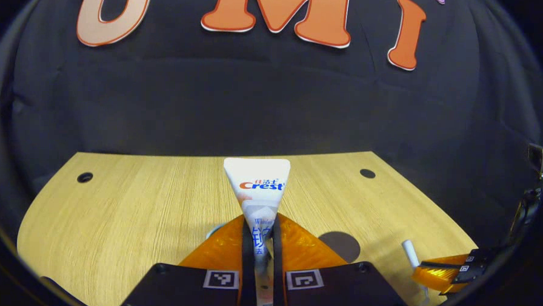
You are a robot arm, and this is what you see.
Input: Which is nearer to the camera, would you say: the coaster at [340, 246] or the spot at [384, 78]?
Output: The coaster at [340, 246].
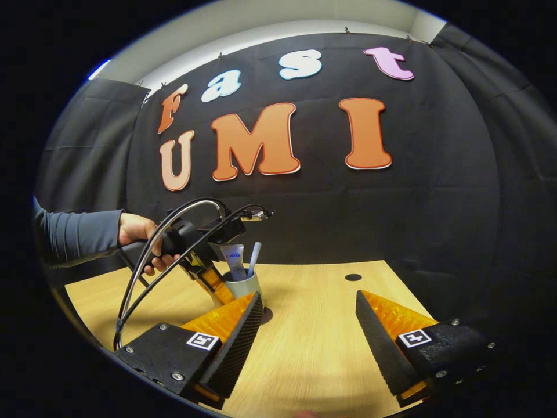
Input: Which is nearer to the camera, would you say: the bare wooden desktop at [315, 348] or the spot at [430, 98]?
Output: The bare wooden desktop at [315, 348].
